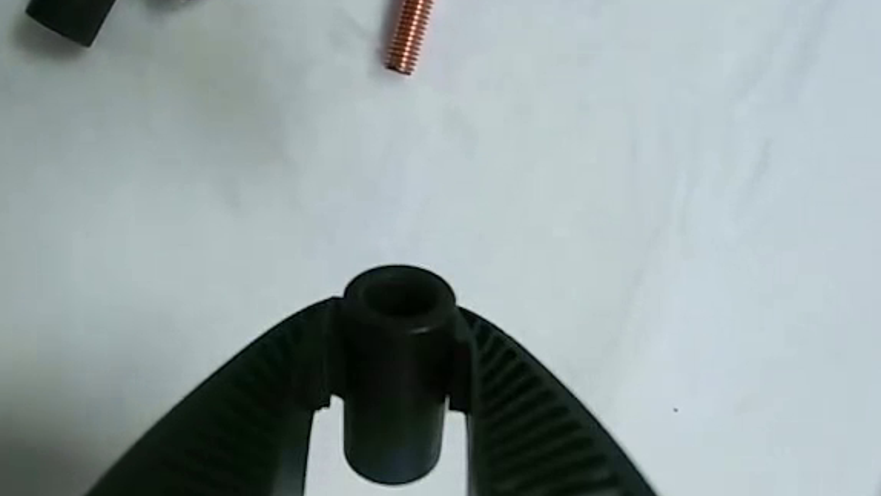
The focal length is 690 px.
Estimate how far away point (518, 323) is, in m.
0.217
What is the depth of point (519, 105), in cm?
21.1
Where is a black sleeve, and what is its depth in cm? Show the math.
Position in the image: (398, 396)
Edge pixels: (403, 266), (403, 484)
Size in pixels = 484 - 266 = 218 px
Actual size ≈ 4.3 cm
Depth = focal length * actual size / size in pixels = 690 * 4.3 / 218 = 13.6 cm
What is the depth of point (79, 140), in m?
0.198
